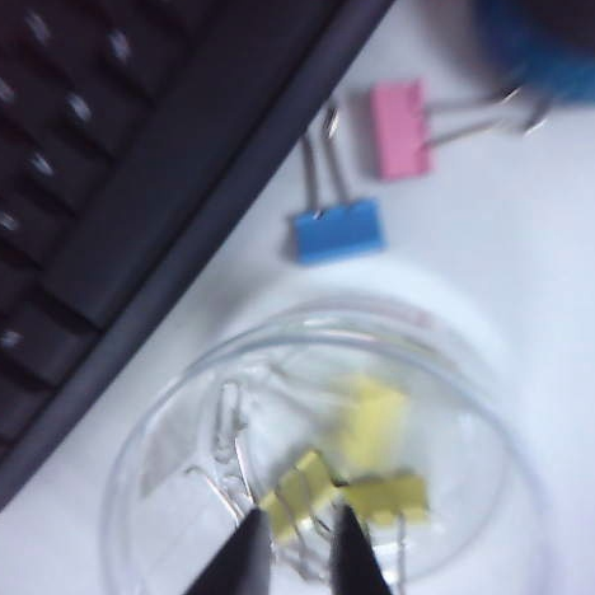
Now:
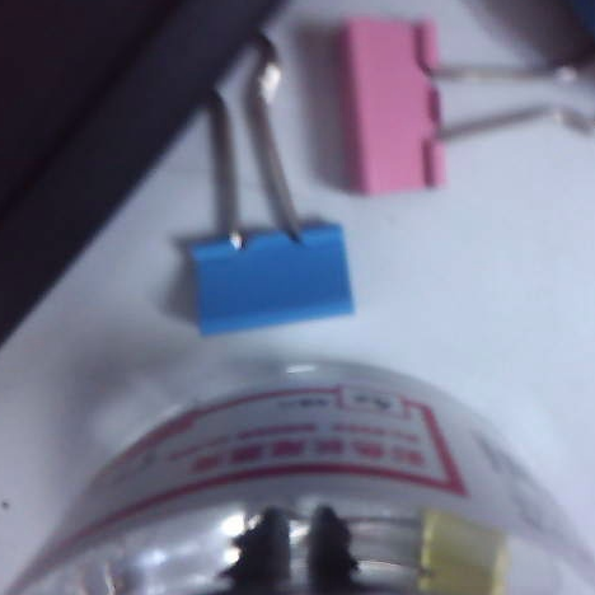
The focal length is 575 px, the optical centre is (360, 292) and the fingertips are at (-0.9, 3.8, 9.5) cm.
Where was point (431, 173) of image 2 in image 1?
[423, 165]
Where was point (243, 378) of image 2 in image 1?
[323, 289]
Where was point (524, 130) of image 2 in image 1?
[480, 135]
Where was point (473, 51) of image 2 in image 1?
[449, 93]
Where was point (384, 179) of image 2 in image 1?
[395, 170]
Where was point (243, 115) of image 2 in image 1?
[320, 145]
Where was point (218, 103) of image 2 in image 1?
[307, 140]
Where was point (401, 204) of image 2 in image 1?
[408, 186]
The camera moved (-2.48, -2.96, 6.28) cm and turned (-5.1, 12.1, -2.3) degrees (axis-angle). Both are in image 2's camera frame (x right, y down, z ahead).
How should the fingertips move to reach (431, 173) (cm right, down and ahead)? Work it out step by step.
In image 1: (423, 165)
Lens distortion: small
With the camera's turn undone = (423, 165) rotated by (5.1, -12.1, 2.3) degrees = (307, 110)
Disparity in x = 307 - 431 = -124 px
Pixels from centre = 307 - 360 = -53 px
Depth = (focal length * move right - pixels from centre * move ahead) / disparity = (575 * (-2.48) - (-53) * 6.28) / (-124) = (-1426 - (-332.84)) / (-124) = -1093.16 / (-124) = 8.8 cm
Right of the camera = (x - centre x) * depth / focal length = (431 - 360) * 8.8 / 575 = 1.1 cm
Down from the camera = (y - centre y) * depth / focal length = (173 - 292) * 8.8 / 575 = -1.8 cm
Offset = (right, down, depth) - fingertips = (1.1, -1.8, 8.8) - (-0.9, 3.8, 9.5) = (2.0, -5.6, -0.7) cm
Between the fingers? no
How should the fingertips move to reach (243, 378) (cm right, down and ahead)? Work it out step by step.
In image 1: (323, 289)
Lens distortion: small
With the camera's turn undone = (323, 289) rotated by (5.1, -12.1, 2.3) degrees = (198, 232)
Disparity in y = 232 - 378 = -146 px
Pixels from centre = 232 - 292 = -60 px
Depth = (focal length * move down - pixels from centre * move ahead) / disparity = (575 * (-2.96) - (-60) * 6.28) / (-146) = (-1702 - (-376.8)) / (-146) = -1325.2 / (-146) = 9.1 cm
Right of the camera = (x - centre x) * depth / focal length = (243 - 360) * 9.1 / 575 = -1.9 cm
Down from the camera = (y - centre y) * depth / focal length = (378 - 292) * 9.1 / 575 = 1.4 cm
Offset = (right, down, depth) - fingertips = (-1.9, 1.4, 9.1) - (-0.9, 3.8, 9.5) = (-1.0, -2.4, -0.4) cm
Between the fingers? no
